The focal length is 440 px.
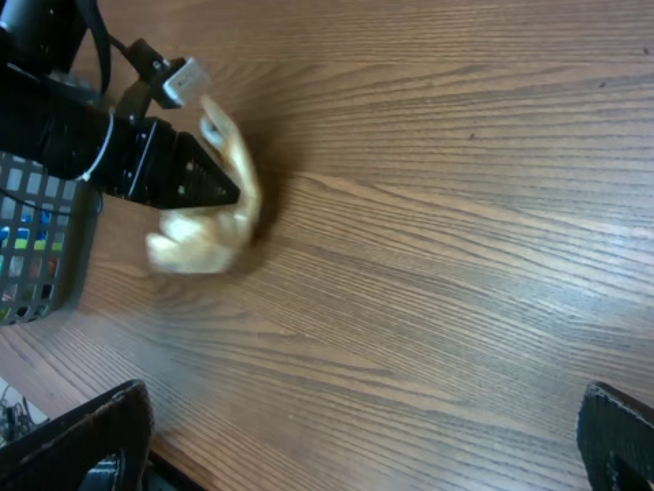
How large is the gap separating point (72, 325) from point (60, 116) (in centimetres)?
47.5

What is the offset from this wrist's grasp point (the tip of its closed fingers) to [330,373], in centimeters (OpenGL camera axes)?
(-0.3, -9.0, -33.8)

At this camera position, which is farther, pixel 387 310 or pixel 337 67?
pixel 337 67

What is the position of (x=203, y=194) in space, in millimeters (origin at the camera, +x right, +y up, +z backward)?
(-107, 45, -395)

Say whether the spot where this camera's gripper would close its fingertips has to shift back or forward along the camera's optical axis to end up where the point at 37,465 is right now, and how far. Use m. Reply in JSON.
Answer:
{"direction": "back", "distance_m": 0.027}

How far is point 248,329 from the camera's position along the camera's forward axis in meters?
0.498

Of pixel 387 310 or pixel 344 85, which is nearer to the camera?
pixel 387 310

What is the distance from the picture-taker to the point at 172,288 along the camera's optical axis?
0.578m

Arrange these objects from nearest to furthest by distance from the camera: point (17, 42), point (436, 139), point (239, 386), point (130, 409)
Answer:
1. point (130, 409)
2. point (17, 42)
3. point (436, 139)
4. point (239, 386)

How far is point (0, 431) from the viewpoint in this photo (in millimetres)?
2868

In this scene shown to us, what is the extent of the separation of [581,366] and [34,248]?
65.6cm

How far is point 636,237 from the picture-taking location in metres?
0.299

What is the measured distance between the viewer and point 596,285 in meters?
0.311

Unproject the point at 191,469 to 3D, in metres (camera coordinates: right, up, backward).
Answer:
(-0.156, -0.260, -0.525)

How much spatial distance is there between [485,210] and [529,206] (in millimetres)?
35

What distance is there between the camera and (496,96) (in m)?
0.368

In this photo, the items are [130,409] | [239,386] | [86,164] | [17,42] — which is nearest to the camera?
[130,409]

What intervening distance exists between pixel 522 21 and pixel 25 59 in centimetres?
37.5

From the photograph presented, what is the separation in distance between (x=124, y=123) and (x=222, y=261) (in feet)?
0.542

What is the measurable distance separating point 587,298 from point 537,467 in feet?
0.437

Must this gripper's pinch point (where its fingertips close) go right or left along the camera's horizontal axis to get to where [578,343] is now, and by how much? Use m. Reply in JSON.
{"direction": "right", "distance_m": 0.179}

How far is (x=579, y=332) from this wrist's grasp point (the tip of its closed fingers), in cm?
28.5

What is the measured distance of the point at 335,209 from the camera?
449 millimetres

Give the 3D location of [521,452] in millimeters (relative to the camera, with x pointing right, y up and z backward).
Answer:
(149, -159, -327)

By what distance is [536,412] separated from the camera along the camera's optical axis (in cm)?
32.4

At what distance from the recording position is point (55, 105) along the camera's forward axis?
319mm

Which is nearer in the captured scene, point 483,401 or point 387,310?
point 483,401
